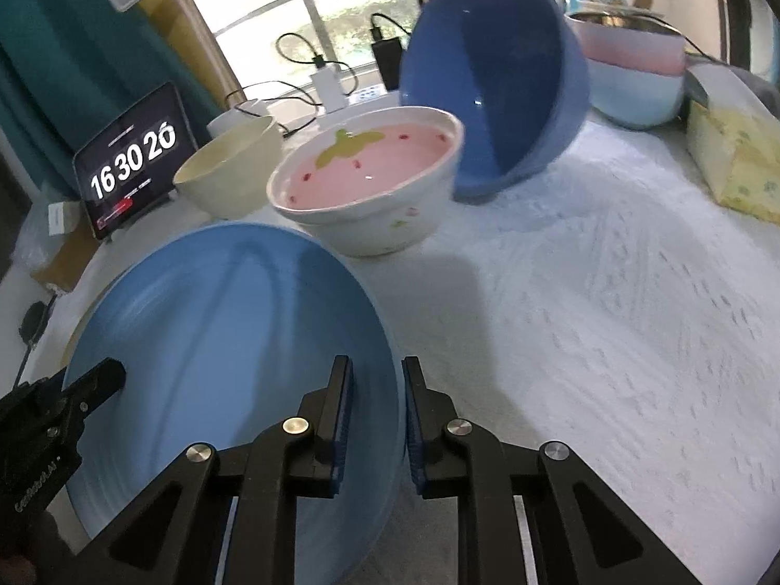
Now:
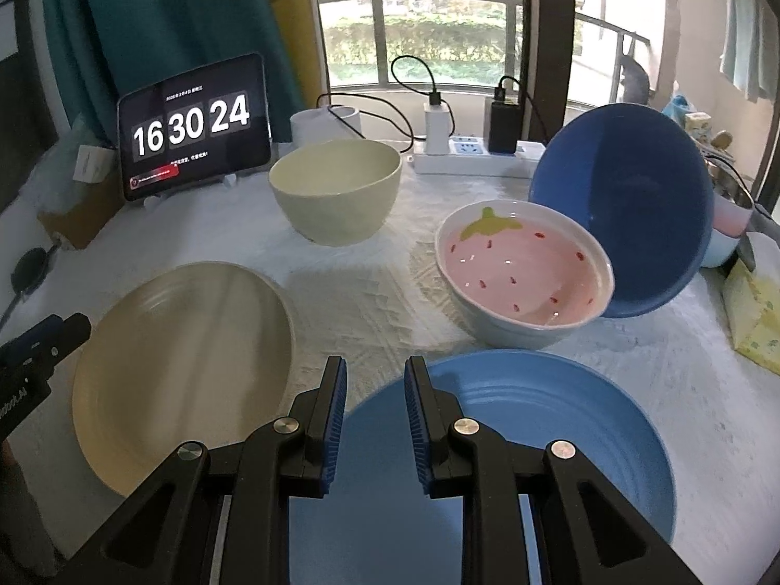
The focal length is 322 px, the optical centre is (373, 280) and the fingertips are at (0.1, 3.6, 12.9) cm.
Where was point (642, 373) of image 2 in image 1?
[574, 250]
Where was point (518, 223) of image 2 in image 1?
[378, 133]
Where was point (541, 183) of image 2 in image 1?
[411, 89]
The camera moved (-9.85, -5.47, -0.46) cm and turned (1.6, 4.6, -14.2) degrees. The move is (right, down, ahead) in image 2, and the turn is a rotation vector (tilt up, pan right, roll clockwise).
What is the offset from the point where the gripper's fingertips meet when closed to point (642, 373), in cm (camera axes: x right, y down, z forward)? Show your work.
Match in image 1: (574, 250)
Lens distortion: too large to triangulate
Depth ≈ 16.4 cm
Right of the camera ≈ 19.4 cm
Down from the camera ≈ 6.8 cm
From the fingertips = (right, down, depth) - fingertips = (19.4, 6.8, 16.4) - (0.1, 3.6, 12.9) = (19.3, 3.2, 3.5) cm
Between the fingers? no
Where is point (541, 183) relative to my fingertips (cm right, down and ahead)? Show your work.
Match in image 1: (411, 89)
Lens distortion: too large to triangulate
Depth ≈ 24.3 cm
Right of the camera ≈ 14.5 cm
Down from the camera ≈ -8.4 cm
From the fingertips = (right, down, depth) - fingertips = (14.5, -8.4, 24.3) - (0.1, 3.6, 12.9) = (14.4, -12.0, 11.4) cm
Between the fingers? no
